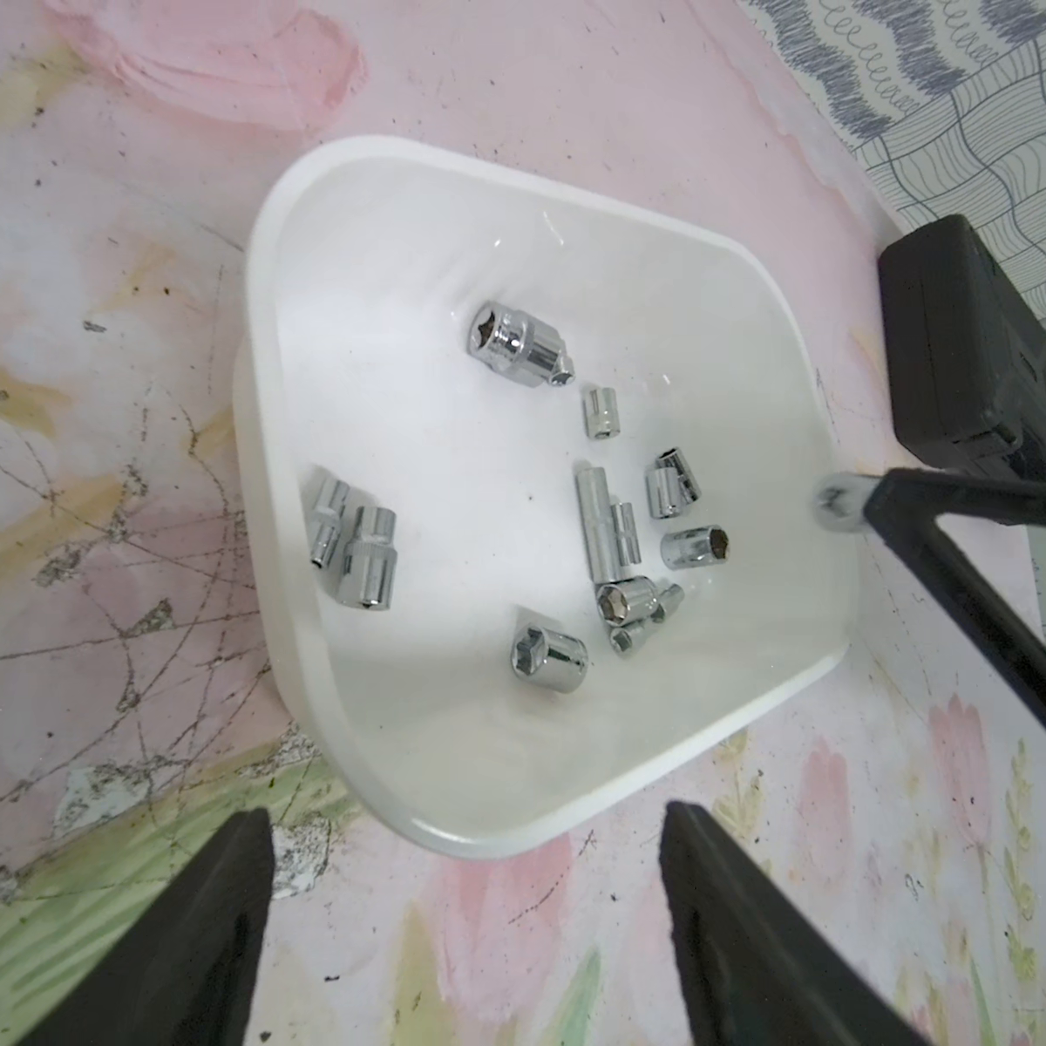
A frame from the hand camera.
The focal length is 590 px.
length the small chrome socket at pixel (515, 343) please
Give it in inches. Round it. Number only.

2

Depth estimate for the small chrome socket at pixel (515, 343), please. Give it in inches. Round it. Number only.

9

